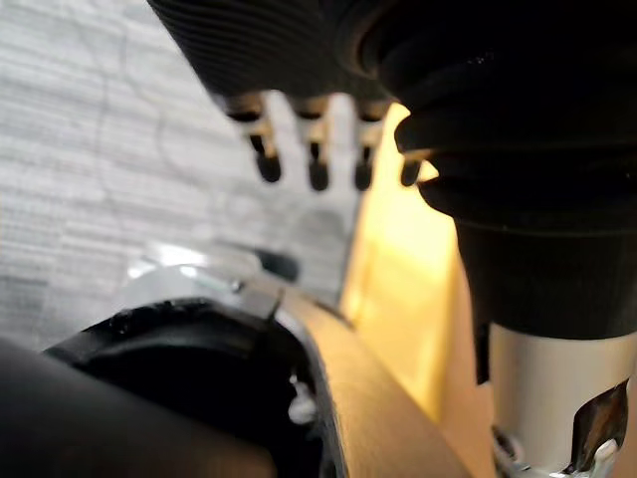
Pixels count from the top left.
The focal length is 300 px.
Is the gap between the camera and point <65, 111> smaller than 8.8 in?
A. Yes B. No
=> B
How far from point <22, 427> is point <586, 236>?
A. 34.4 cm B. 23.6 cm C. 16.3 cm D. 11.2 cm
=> D
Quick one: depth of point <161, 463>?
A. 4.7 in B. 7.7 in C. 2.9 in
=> C
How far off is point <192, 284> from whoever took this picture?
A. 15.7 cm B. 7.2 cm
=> A
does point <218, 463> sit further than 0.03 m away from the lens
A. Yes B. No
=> A
